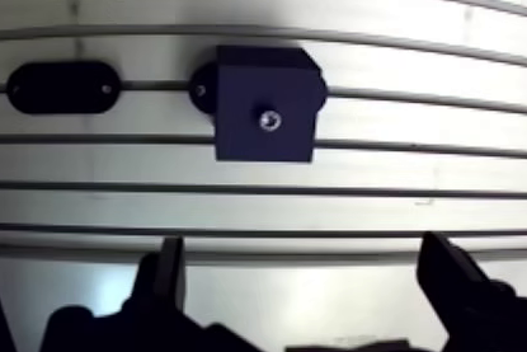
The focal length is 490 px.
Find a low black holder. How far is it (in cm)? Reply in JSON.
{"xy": [260, 89], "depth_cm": 34.4}
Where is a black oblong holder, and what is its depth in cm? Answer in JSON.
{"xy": [74, 87], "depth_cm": 39.5}
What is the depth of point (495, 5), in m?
0.38
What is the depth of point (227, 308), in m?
0.52
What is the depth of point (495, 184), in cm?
46.4
